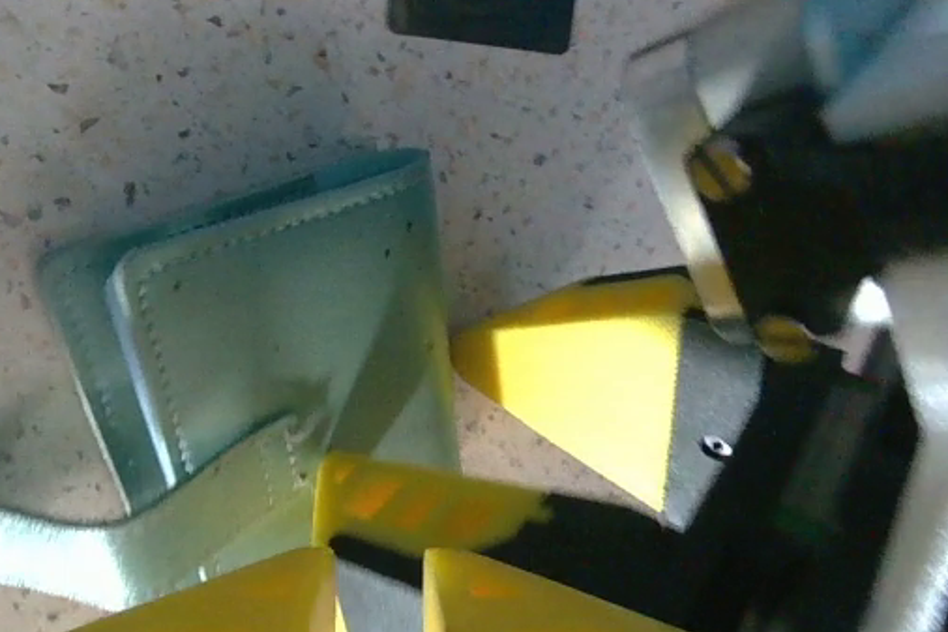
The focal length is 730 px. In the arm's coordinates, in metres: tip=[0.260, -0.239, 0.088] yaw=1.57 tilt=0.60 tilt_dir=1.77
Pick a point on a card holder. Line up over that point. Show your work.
Card holder: pixel (276, 317)
Going straight down, the gripper lands at: (216, 414)
Offset right in the image: about 0.014 m
Offset up in the image: about 0.016 m
Image right, in the arm's axes = (cos(yaw), sin(yaw)) = (cos(1.57), sin(1.57)) = (0.001, 1.000)
Image up, in the arm's axes = (-sin(yaw), cos(yaw)) = (-1.000, 0.001)
Move = offset right * image right + offset up * image up = 0.014 * (0.001, 1.000) + 0.016 * (-1.000, 0.001) = (-0.016, 0.014) m
New position = tip + move = (0.260, -0.239) + (-0.016, 0.014) = (0.244, -0.225) m
Distance to move = sqrt((-0.016)^2 + 0.014^2) = 0.021 m
Lined up before moving (within 0.02 m)? 0.021 >= 0.02, so no
